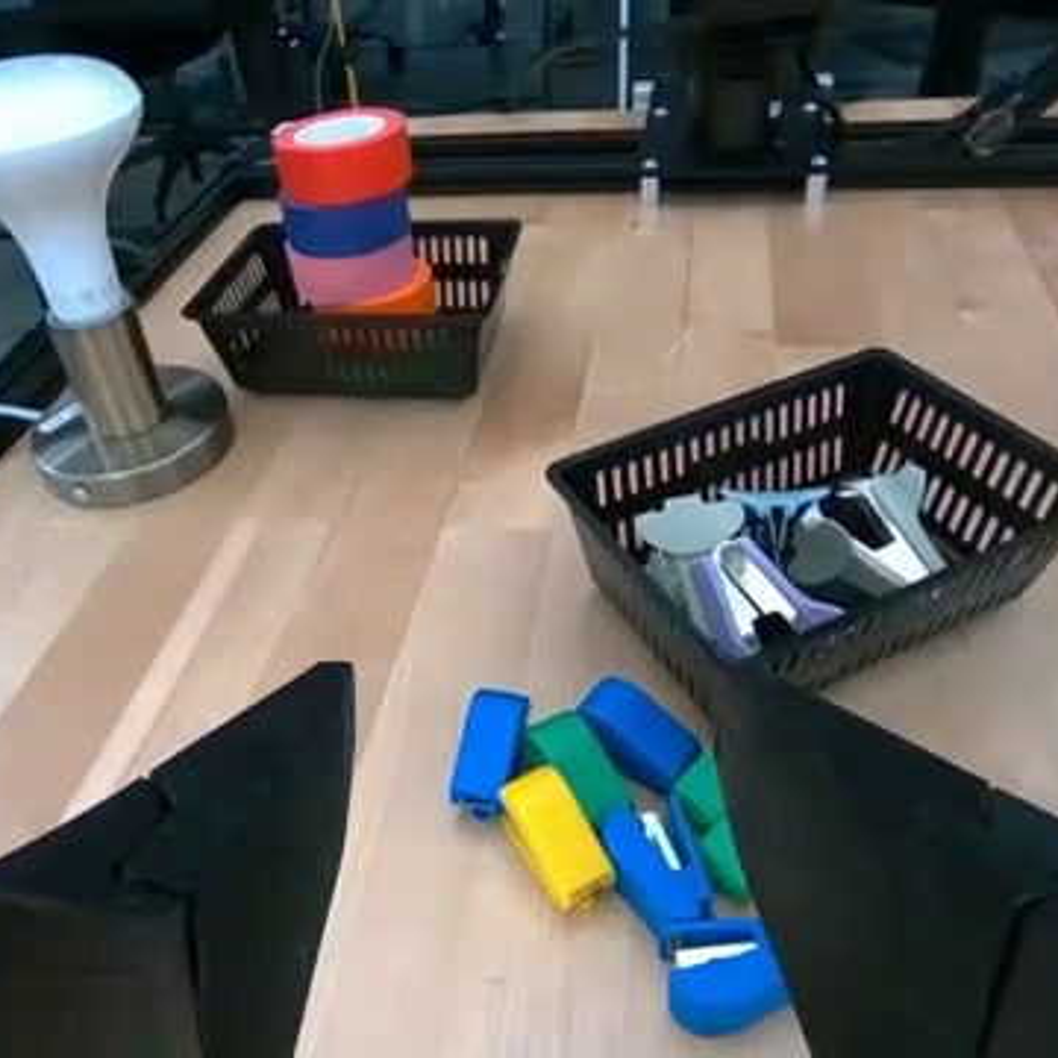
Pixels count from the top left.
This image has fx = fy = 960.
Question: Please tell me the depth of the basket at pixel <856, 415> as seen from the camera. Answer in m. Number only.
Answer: 0.393

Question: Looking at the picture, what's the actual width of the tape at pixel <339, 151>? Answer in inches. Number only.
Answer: 2.3

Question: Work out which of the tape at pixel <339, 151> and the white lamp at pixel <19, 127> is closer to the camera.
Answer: white lamp

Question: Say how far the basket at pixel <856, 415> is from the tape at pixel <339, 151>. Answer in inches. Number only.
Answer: 9.8

